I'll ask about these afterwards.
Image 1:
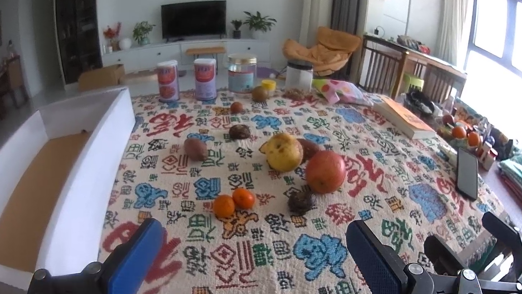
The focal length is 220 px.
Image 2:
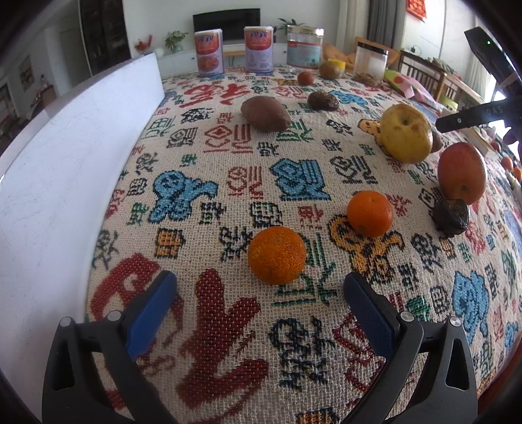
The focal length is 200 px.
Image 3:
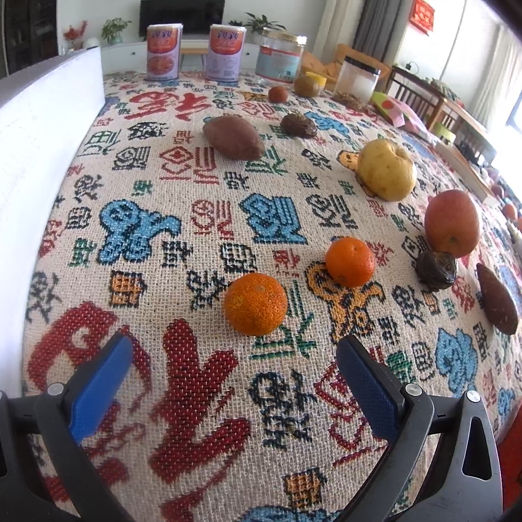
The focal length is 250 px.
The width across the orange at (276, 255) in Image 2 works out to 3.1 centimeters.
